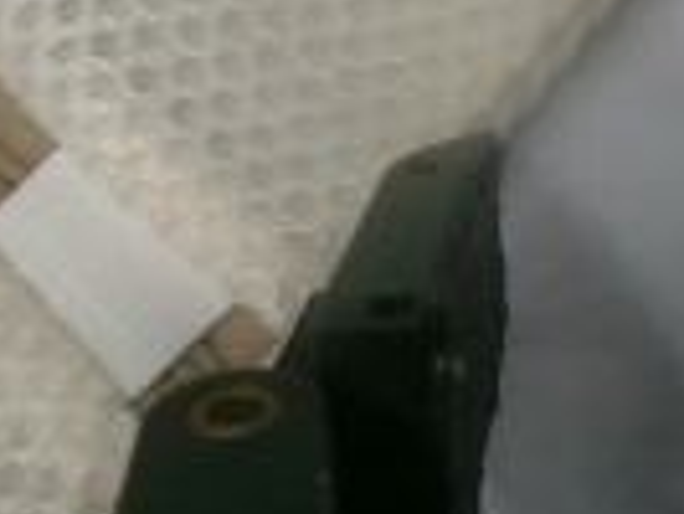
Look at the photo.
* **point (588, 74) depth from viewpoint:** 130 millimetres
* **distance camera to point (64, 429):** 109 millimetres
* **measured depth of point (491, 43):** 131 millimetres
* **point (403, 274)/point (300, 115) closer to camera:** point (403, 274)
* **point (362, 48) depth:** 133 millimetres
